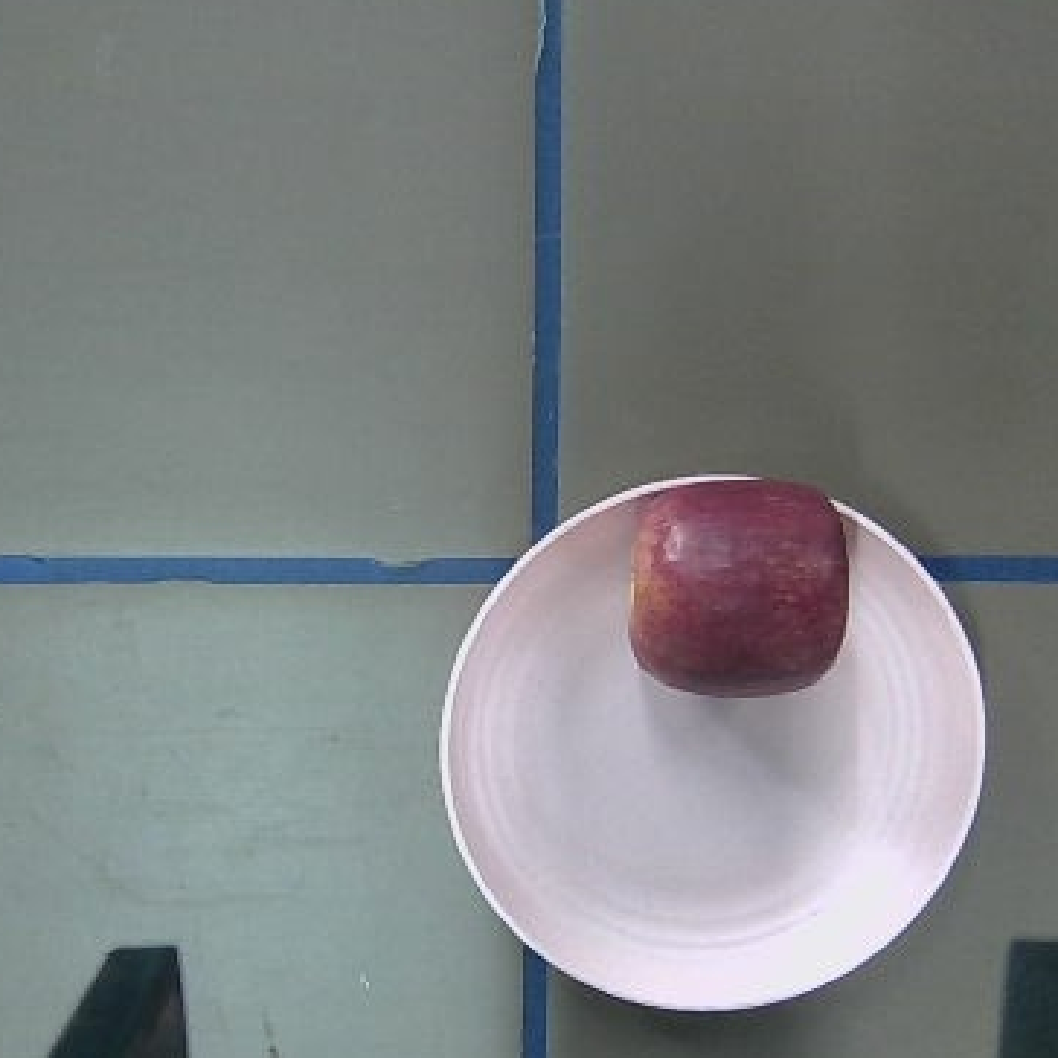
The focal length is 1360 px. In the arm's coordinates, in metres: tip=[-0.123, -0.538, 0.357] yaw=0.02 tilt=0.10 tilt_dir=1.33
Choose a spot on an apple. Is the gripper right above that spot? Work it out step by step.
Apple: at (736, 556)
Going straight down, the gripper lands at: (523, 650)
Offset right in the image ~ 0.068 m
Offset up in the image ~ 0.037 m
Image right, in the arm's axes = (cos(yaw), sin(yaw)) = (cos(0.02), sin(0.02)) = (1.000, 0.020)
Image up, in the arm's axes = (-sin(yaw), cos(yaw)) = (-0.020, 1.000)
Move = offset right * image right + offset up * image up = 0.068 * (1.000, 0.020) + 0.037 * (-0.020, 1.000) = (0.067, 0.038) m
Goal = tip + move = (-0.123, -0.538) + (0.067, 0.038) = (-0.056, -0.500) m
Distance to move = sqrt(0.067**2 + 0.038**2) = 0.077 m
Lined up (within 0.02 m)? 0.077 >= 0.02, so no
